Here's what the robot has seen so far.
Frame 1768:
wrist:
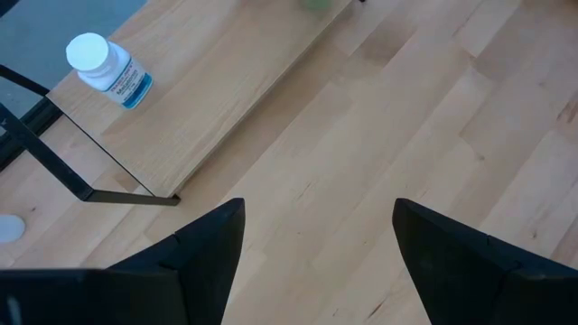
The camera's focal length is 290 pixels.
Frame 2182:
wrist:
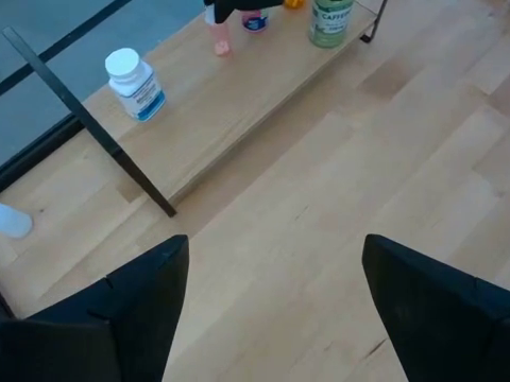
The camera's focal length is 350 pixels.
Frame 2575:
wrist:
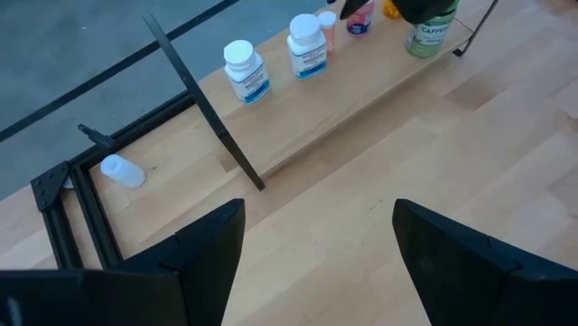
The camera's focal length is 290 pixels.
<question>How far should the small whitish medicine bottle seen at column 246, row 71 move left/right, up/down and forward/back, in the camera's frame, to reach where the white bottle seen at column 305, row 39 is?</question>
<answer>Right: 7.8 cm; up: 4.2 cm; back: 0.3 cm.</answer>
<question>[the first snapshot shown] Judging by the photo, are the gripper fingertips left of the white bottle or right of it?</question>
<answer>Right.</answer>
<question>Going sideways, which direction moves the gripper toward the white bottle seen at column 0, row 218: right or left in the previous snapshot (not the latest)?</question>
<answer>Left.</answer>
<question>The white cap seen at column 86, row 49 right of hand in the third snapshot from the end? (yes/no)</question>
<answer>No.</answer>
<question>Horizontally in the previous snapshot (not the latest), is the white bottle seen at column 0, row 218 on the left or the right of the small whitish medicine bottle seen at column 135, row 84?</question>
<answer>Left.</answer>
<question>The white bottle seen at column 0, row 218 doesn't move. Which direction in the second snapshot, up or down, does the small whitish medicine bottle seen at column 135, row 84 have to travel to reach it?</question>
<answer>Down.</answer>
